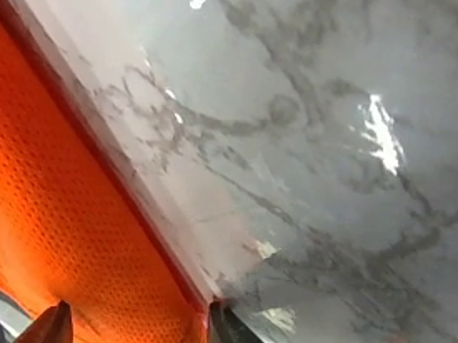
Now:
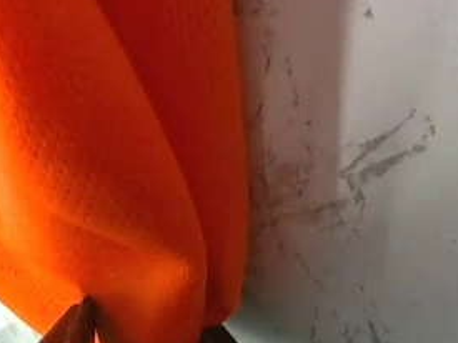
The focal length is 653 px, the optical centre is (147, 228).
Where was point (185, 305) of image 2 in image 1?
moved
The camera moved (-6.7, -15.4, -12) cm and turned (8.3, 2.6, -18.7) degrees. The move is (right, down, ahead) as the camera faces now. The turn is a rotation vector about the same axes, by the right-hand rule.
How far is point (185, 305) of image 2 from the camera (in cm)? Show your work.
Match in image 1: it moved, so can't triangulate
Depth by eye: about 11.7 cm
